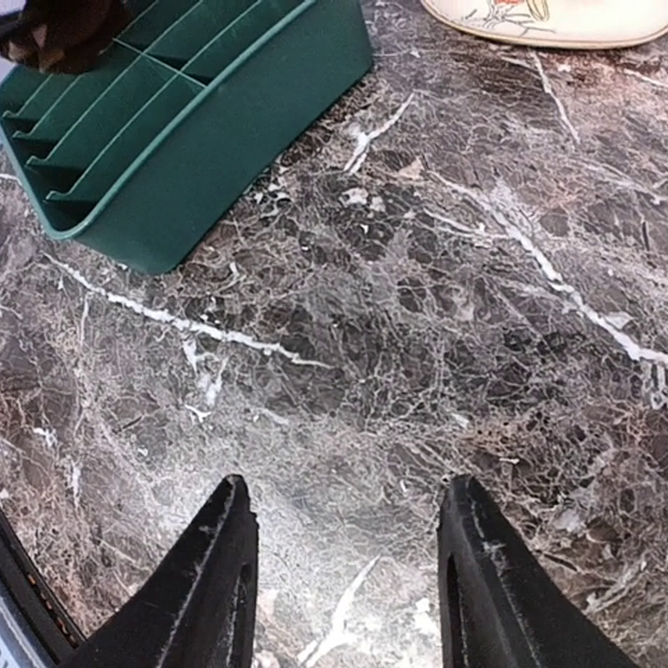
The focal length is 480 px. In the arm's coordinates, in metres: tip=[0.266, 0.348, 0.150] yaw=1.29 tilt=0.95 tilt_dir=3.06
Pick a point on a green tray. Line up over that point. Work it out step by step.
Green tray: pixel (157, 174)
Going straight down, the gripper lands at: (431, 493)
Offset right in the image ≈ -0.120 m
Offset up in the image ≈ 0.151 m
Image right, in the arm's axes = (cos(yaw), sin(yaw)) = (cos(1.29), sin(1.29)) = (0.277, 0.961)
Image up, in the arm's axes = (-sin(yaw), cos(yaw)) = (-0.961, 0.277)
Move = offset right × image right + offset up × image up = -0.120 × (0.277, 0.961) + 0.151 × (-0.961, 0.277) = (-0.178, -0.073) m
New position = tip + move = (0.266, 0.348) + (-0.178, -0.073) = (0.088, 0.275) m
Distance to move = √((-0.178)² + (-0.073)²) = 0.192 m
Lined up before moving (within 0.02 m)? 0.192 ≥ 0.02, so no
